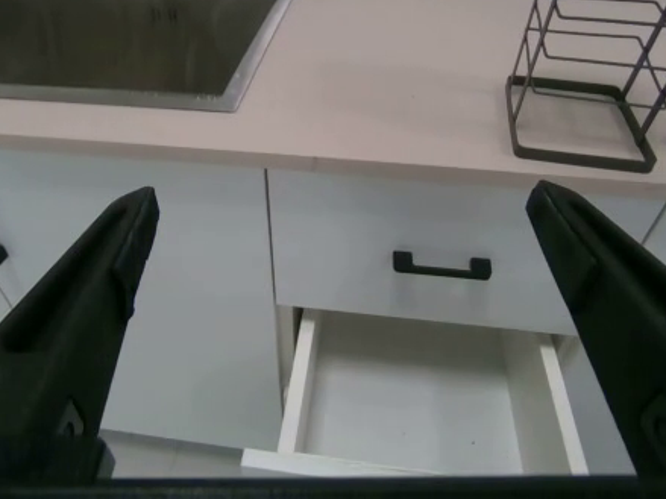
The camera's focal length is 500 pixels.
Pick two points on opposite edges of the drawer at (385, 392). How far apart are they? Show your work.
Real span ≈ 31.9 cm
Endpoints: (287, 392), (565, 392)
Span in pixels = 565 − 287 = 278 px
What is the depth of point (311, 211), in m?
0.494
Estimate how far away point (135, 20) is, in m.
0.813
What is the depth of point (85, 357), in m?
0.087
